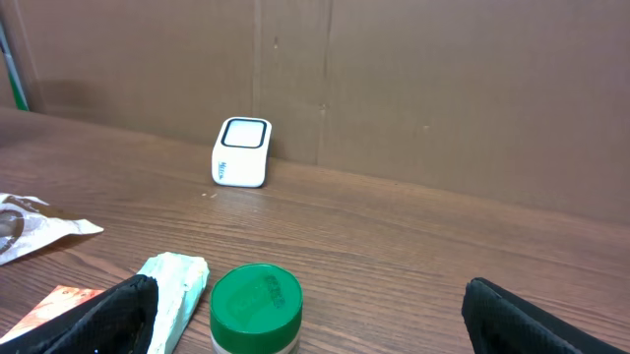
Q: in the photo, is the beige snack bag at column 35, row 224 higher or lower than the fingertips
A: Higher.
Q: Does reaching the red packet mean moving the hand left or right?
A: Left.
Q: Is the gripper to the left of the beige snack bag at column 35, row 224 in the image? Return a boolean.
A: False
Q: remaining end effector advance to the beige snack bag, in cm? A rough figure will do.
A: Approx. 23 cm.
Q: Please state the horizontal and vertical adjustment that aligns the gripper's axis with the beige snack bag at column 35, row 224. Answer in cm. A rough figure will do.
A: Left: 32 cm / down: 13 cm.
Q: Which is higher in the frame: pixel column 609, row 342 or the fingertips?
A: The fingertips.
